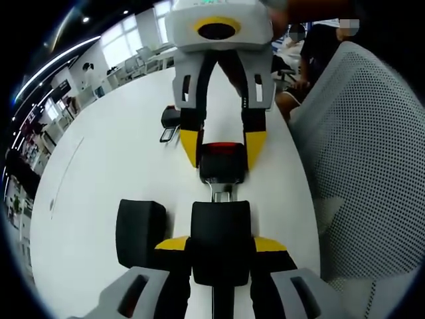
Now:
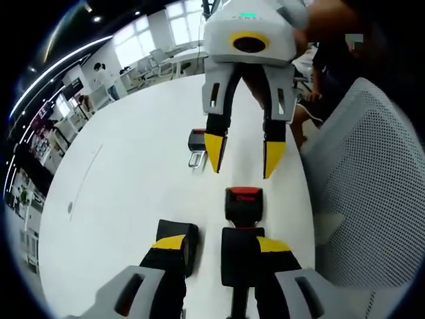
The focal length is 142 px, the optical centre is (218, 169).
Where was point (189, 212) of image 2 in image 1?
[158, 193]
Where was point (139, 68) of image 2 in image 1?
[126, 68]
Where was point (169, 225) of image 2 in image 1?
[129, 204]
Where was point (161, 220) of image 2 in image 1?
[122, 200]
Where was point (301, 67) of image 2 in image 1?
[288, 60]
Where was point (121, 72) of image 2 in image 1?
[108, 72]
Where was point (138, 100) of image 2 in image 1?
[120, 93]
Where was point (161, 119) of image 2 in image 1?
[139, 106]
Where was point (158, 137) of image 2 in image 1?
[134, 122]
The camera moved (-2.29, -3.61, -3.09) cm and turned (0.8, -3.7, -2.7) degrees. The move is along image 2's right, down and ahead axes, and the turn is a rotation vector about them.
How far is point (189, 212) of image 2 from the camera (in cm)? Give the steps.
Match in image 1: (158, 193)
Lens distortion: too large to triangulate
Depth ≈ 20.2 cm
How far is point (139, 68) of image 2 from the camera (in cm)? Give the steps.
Match in image 1: (126, 68)
Lens distortion: too large to triangulate
Depth ≈ 267.4 cm
